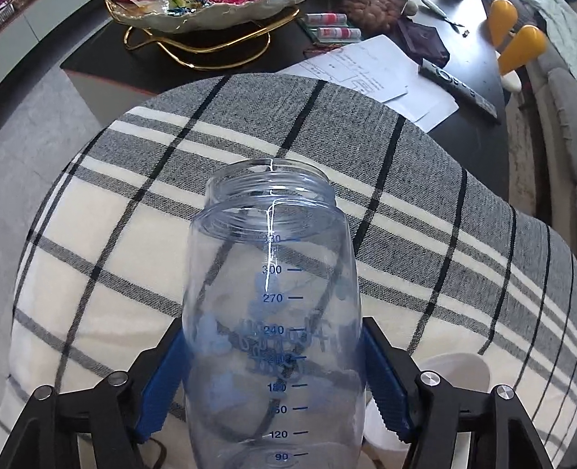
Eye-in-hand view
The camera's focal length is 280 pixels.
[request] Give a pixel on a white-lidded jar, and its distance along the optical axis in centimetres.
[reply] I can't find the white-lidded jar in this picture.
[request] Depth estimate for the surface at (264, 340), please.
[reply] 8.1 centimetres
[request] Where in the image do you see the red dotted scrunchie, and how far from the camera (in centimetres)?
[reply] This photo doesn't show any red dotted scrunchie.
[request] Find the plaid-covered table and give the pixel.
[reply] (110, 256)
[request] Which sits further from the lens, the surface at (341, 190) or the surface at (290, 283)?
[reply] the surface at (341, 190)
